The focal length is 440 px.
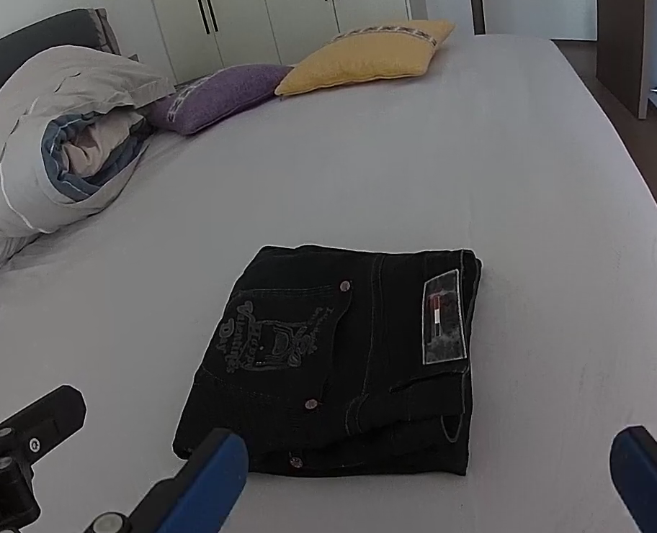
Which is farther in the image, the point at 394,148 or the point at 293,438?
the point at 394,148

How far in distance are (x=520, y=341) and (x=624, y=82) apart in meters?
2.459

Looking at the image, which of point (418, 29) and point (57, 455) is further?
point (418, 29)

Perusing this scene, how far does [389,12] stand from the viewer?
224.8 centimetres

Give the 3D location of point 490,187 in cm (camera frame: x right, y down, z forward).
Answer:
(19.8, -10.2, 52.1)

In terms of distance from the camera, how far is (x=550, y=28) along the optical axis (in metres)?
2.798

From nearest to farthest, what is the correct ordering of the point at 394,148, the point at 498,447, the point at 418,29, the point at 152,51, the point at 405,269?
the point at 498,447, the point at 405,269, the point at 394,148, the point at 418,29, the point at 152,51

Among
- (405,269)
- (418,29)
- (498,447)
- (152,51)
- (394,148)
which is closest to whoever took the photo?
(498,447)

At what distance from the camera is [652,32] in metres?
1.628

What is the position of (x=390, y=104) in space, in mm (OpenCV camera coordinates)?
(122, -351, 906)

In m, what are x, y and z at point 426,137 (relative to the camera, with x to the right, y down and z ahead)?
(0.157, -0.218, 0.704)

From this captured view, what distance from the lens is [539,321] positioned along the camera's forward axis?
333mm

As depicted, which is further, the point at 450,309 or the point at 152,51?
the point at 152,51

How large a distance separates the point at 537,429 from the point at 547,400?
0.026 meters

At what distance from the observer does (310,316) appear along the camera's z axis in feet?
1.234

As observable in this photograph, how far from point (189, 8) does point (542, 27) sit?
258.7 centimetres

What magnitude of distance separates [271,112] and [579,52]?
2.867 m

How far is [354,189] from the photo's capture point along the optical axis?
62.3 cm

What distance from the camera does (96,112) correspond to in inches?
41.35

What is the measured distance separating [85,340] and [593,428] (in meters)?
0.630

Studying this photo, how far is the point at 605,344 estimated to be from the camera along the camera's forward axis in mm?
289

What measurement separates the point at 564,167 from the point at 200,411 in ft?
1.681

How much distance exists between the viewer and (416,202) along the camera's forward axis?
54.4cm
